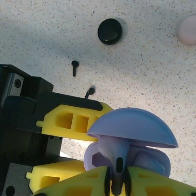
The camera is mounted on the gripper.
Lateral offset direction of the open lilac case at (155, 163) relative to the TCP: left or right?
Right.
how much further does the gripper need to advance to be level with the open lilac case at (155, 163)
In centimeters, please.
0.7 centimeters.
